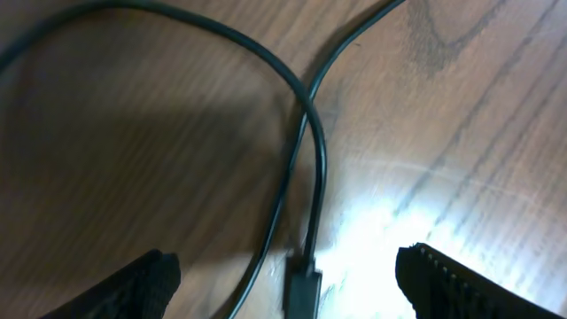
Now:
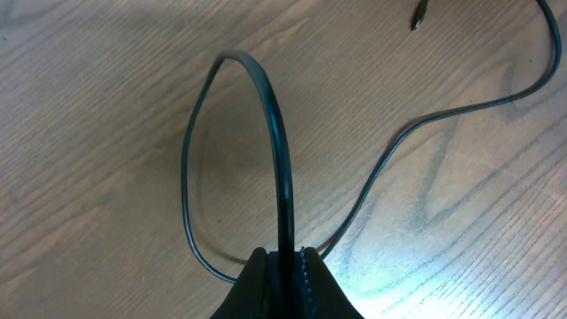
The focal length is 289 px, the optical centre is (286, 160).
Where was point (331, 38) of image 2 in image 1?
out of view
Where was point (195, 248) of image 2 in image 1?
out of view
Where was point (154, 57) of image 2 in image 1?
out of view
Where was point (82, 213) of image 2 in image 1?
out of view
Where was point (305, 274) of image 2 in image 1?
on the gripper
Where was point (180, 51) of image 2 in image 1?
out of view
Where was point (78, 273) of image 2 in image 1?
out of view
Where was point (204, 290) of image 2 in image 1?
out of view
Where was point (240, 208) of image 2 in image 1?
out of view
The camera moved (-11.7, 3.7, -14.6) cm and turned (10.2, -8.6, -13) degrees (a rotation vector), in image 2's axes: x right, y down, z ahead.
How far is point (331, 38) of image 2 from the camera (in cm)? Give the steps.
Same point in image 1: out of view, so can't triangulate
Depth by eye ≈ 30.1 cm
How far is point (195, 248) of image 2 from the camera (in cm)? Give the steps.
Same point in image 1: out of view, so can't triangulate
Depth by eye ≈ 27.8 cm
